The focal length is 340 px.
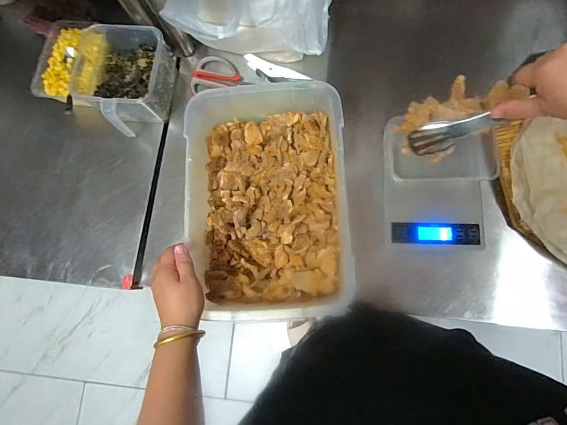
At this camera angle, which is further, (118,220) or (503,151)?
(118,220)

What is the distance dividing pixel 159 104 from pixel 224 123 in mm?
160

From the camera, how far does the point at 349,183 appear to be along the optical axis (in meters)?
0.652

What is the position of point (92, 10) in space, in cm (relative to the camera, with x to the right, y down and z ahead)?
(-45.0, -47.9, 84.2)

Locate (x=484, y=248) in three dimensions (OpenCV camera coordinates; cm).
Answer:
(37.8, 6.8, 61.9)

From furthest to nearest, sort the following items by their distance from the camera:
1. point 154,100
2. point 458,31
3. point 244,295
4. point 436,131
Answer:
point 458,31
point 154,100
point 244,295
point 436,131

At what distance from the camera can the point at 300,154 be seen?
0.643 meters

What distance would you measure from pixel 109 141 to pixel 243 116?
13.75 inches

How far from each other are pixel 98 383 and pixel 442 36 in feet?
6.925

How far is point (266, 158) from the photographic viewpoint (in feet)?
2.205

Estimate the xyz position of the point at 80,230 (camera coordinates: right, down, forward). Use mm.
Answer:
(-431, 39, 760)

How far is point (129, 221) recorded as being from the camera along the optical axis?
0.741m

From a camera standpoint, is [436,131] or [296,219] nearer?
[436,131]

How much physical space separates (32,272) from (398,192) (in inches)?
30.86

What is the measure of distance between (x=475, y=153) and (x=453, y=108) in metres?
0.243

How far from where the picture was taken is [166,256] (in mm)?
527

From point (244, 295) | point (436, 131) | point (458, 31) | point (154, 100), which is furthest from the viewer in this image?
point (458, 31)

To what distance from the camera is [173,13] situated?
2.011 ft

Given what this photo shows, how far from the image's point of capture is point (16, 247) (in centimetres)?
80.3

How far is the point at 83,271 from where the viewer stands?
72.5 centimetres

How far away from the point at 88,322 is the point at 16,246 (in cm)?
126.7

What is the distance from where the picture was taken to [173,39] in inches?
29.81
